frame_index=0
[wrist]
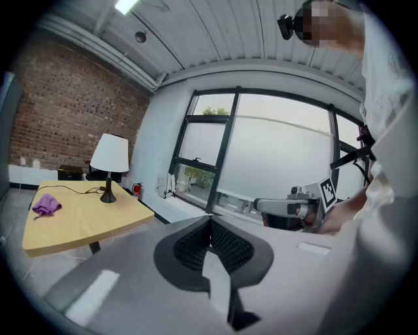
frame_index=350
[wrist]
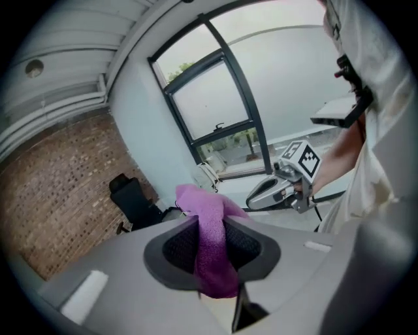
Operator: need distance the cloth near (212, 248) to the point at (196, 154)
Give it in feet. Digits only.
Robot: 5
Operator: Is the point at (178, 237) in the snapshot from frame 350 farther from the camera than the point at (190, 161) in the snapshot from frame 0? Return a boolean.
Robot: false
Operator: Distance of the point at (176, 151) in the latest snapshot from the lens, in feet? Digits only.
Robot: 4
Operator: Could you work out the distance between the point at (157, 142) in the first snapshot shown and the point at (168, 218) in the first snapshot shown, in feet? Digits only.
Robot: 4
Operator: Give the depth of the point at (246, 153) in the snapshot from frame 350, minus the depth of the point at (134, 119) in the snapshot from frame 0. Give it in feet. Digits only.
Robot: -2
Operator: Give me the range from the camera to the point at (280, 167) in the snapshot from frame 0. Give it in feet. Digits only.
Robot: 4
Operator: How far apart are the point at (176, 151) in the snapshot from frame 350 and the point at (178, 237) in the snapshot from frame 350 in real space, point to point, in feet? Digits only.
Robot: 4
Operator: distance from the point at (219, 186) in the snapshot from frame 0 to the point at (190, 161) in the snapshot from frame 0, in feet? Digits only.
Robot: 2
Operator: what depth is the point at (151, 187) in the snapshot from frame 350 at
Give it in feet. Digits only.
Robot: 6
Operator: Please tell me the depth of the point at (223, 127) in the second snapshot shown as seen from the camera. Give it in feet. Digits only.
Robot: 4
